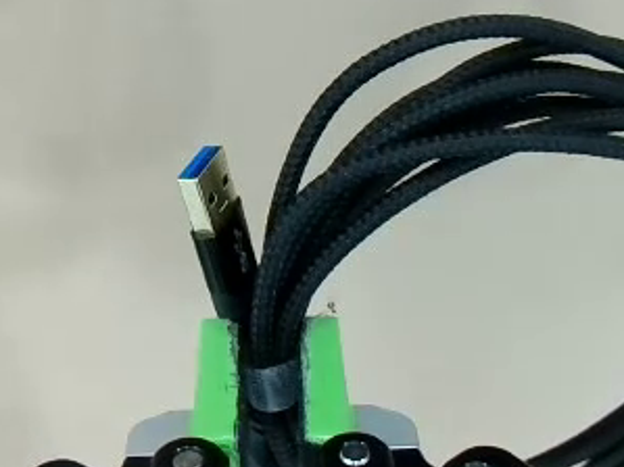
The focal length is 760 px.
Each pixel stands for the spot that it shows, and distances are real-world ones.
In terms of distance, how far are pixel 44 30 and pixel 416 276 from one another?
20.8 cm

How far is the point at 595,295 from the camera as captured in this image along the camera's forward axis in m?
0.374

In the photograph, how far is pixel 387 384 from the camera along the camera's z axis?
36.7cm

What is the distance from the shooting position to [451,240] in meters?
0.359

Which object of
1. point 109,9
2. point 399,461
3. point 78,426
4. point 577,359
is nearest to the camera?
point 399,461

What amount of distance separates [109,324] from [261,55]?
5.65 inches

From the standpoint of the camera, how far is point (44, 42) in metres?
0.321

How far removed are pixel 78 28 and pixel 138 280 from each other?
0.391 ft

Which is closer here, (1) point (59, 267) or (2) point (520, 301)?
(1) point (59, 267)

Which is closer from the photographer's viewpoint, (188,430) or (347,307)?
(188,430)

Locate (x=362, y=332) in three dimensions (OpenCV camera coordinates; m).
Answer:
(0.024, 0.048, 0.361)

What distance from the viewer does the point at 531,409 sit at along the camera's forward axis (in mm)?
380

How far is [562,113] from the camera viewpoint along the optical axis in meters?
0.135

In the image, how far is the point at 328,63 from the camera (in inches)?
13.34

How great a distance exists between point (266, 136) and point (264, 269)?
0.680 feet

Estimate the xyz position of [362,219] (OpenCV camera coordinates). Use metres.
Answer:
(0.009, -0.002, 0.139)

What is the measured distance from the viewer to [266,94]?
13.29 inches
